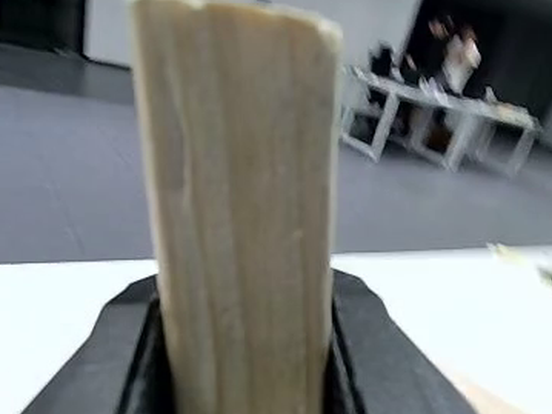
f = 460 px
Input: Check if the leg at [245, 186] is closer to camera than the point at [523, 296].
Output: Yep.
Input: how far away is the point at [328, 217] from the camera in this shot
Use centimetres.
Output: 7 centimetres.
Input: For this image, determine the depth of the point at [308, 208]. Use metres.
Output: 0.07 metres.
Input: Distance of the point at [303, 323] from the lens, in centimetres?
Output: 7 centimetres.
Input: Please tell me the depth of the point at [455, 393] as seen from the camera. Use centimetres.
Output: 6 centimetres.
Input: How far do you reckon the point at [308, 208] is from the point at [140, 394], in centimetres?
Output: 3 centimetres.
